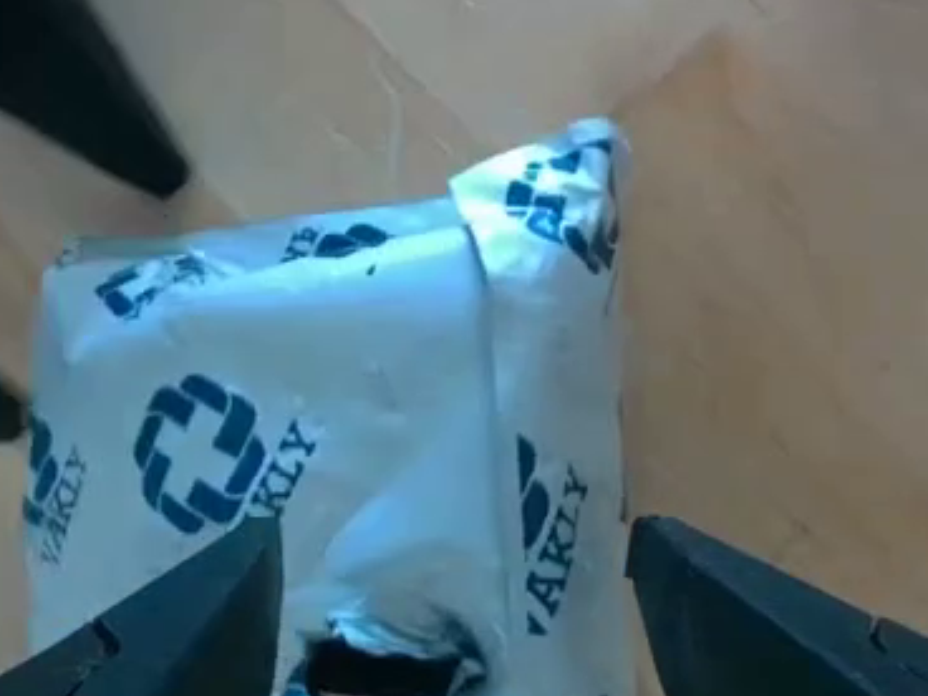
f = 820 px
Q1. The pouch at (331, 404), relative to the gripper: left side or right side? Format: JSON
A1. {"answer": "left"}

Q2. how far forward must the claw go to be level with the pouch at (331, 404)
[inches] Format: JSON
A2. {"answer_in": 0.8}

